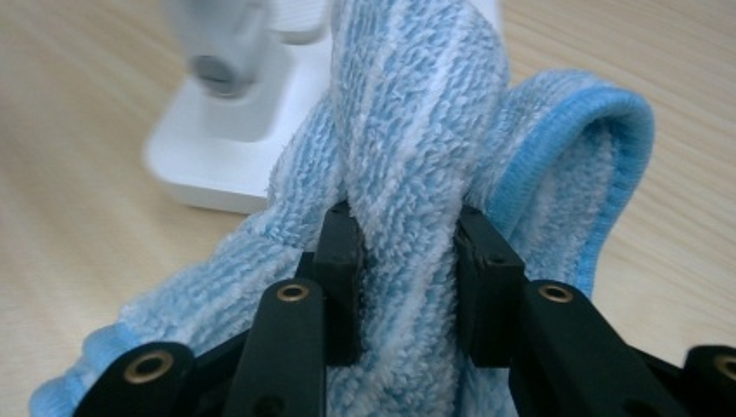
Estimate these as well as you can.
Estimate the distance from the camera to the surface at [98, 143]. Answer in a sentence. Answer: The distance from the camera to the surface at [98, 143] is 14.1 centimeters.
How far is the cloth near [417, 131] from me, looking through this camera? Answer in a sentence. Answer: From the lens, the cloth near [417, 131] is about 7.7 centimeters away.
So how far away from us is the surface at [410, 297] in this picture? Answer in a sentence. Answer: In this image, the depth of the surface at [410, 297] is roughly 7.8 centimeters.
What's the distance to the surface at [183, 263] from the camera position? Answer in a sentence. Answer: The camera depth at the surface at [183, 263] is 11.8 centimeters.
What's the distance from my viewpoint to the surface at [426, 397]? Answer in a sentence. Answer: From where the picture was taken, the surface at [426, 397] is about 7.7 centimeters away.
